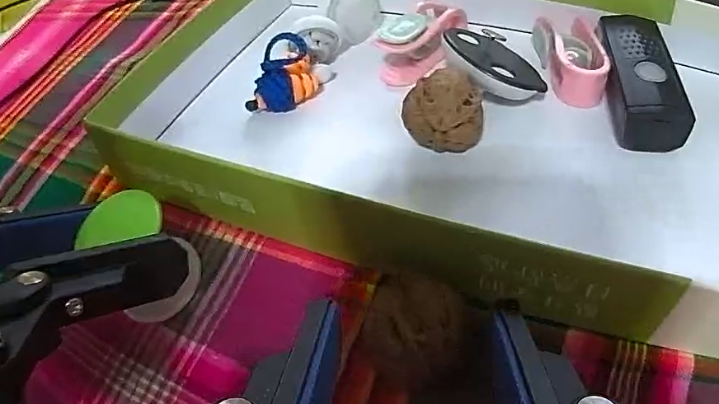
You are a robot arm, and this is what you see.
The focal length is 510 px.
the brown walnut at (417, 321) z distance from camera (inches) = 5
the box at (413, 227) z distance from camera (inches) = 5
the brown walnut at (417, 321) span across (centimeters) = 3
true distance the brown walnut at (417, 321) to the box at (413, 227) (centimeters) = 2
